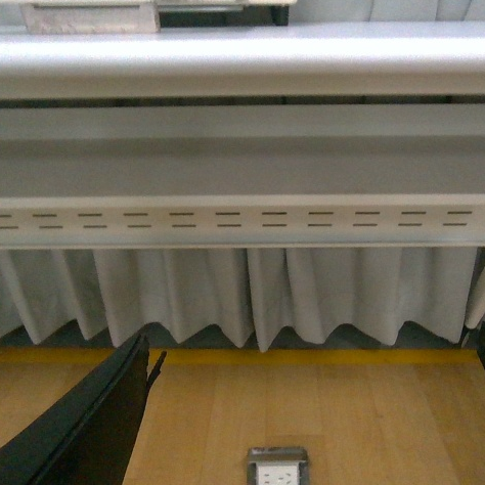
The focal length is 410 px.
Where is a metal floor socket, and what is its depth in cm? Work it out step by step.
Location: (262, 469)
Edges: (248, 466), (307, 466)
Apparent span = 307 - 248 = 59 px
True span: about 10.9 cm
Distance from the camera = focal length * true span / apparent span = 410 * 10.9 / 59 = 75.7 cm
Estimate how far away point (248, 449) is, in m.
0.798
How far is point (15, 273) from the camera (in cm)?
94.0
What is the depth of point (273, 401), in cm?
88.0
